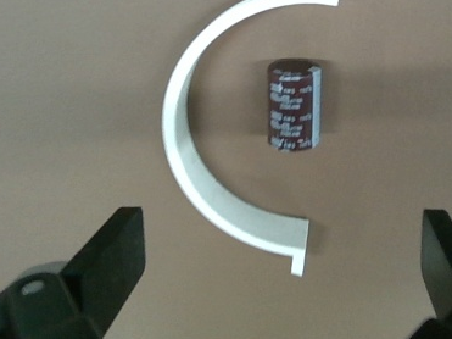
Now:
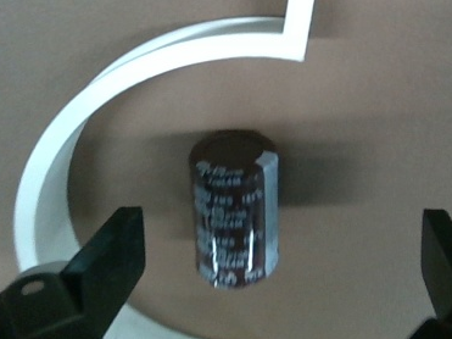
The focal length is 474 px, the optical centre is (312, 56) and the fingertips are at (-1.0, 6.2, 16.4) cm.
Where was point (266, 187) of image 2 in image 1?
[314, 86]
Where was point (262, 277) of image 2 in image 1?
[310, 147]
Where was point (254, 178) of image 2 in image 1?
[307, 77]
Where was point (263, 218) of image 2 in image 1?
[312, 106]
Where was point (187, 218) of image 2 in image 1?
[261, 117]
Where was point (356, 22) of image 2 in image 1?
out of view
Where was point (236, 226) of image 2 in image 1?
[296, 108]
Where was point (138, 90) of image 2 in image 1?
[234, 32]
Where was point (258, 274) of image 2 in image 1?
[308, 144]
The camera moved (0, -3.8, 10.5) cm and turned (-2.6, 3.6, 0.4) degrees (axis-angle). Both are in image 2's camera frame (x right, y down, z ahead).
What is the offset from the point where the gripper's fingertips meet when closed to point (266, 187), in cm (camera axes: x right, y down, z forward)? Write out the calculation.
In image 1: (314, 86)
Lens distortion: small
Without the rotation = (314, 86) rotated by (2.6, -3.6, -0.4) degrees = (284, 65)
Shift in y = 65 - 187 = -122 px
Pixels from centre = 65 - 56 = 9 px
Depth = (focal length × move down - pixels from centre × move ahead) / shift = (474 × (-3.8) - 9 × 10.5) / (-122) = (-1801.2 - 94.5) / (-122) = -1895.7 / (-122) = 15.5 cm
Right of the camera = (x - centre x) × depth / focal length = (266 - 312) × 15.5 / 474 = -1.5 cm
Down from the camera = (y - centre y) × depth / focal length = (187 - 56) × 15.5 / 474 = 4.3 cm
From the fingertips = (right, down, depth) - fingertips = (-1.5, 4.3, 15.5) - (-1.0, 6.2, 16.4) = (-0.5, -1.9, -0.9) cm
If I closed now, would that point be between the fingertips? no
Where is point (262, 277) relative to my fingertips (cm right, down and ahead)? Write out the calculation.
In image 1: (310, 147)
Lens distortion: small
Without the rotation = (310, 147) rotated by (2.6, -3.6, -0.4) degrees = (281, 125)
Shift in y = 125 - 277 = -152 px
Pixels from centre = 125 - 56 = 69 px
Depth = (focal length × move down - pixels from centre × move ahead) / shift = (474 × (-3.8) - 69 × 10.5) / (-152) = (-1801.2 - 724.5) / (-152) = -2525.7 / (-152) = 16.6 cm
Right of the camera = (x - centre x) × depth / focal length = (262 - 312) × 16.6 / 474 = -1.8 cm
Down from the camera = (y - centre y) × depth / focal length = (277 - 56) × 16.6 / 474 = 7.7 cm
From the fingertips = (right, down, depth) - fingertips = (-1.8, 7.7, 16.6) - (-1.0, 6.2, 16.4) = (-0.8, 1.5, 0.2) cm
If I closed now, would that point be between the fingertips? maybe
